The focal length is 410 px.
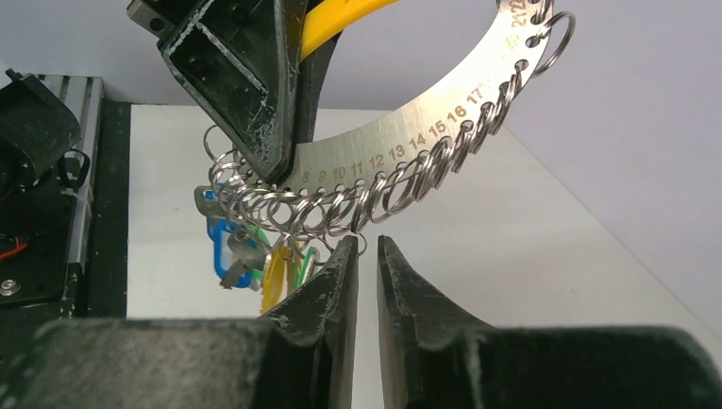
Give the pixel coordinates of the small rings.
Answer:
(411, 179)

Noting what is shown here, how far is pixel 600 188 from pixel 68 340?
0.767 metres

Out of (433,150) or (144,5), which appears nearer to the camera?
(433,150)

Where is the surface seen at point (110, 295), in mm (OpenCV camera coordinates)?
(-238, 86, 392)

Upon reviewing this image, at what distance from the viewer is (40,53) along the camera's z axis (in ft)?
1.913

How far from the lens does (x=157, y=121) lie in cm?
59.1

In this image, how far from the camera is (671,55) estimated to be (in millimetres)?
555

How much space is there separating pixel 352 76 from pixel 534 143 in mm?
380

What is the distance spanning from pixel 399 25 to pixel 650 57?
409 millimetres

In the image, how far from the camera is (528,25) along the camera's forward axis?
122 mm

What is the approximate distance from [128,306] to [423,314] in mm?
385

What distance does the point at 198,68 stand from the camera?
182 mm

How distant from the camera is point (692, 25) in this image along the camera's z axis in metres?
0.530

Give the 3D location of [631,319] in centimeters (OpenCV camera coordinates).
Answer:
(35.5, 15.1, 52.0)

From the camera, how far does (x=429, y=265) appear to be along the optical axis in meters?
0.509

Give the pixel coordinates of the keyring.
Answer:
(459, 101)

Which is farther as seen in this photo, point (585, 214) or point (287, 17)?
point (585, 214)

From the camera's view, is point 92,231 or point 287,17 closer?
point 287,17

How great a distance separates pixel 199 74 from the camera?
0.183 m
